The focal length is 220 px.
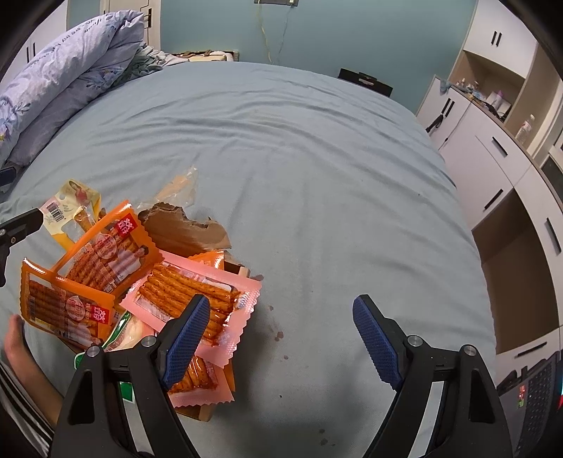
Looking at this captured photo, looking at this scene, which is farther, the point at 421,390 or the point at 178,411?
the point at 178,411

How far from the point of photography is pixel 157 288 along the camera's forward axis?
151mm

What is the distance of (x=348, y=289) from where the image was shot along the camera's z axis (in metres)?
0.233

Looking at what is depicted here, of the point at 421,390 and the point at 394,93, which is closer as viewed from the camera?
the point at 421,390

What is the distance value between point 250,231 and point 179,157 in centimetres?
18.5

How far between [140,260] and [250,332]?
118 mm

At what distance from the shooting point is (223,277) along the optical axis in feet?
0.529

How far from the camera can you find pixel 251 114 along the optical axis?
0.415 metres

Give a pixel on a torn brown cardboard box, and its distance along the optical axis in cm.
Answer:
(182, 225), 17.2 cm

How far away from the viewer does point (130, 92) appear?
0.475 meters

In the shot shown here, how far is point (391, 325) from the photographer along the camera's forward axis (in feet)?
0.265

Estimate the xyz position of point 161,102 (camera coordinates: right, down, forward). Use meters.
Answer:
(-0.313, -0.357, 0.423)

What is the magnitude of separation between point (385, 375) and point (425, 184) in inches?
17.72

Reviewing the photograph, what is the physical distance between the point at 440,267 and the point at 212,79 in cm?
78.5

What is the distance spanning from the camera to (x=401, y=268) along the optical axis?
25.9cm

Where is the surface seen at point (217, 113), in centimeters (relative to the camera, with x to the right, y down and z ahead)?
(-13.9, -27.0, 40.0)

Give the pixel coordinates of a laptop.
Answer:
(535, 384)

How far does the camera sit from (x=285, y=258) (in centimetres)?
24.3
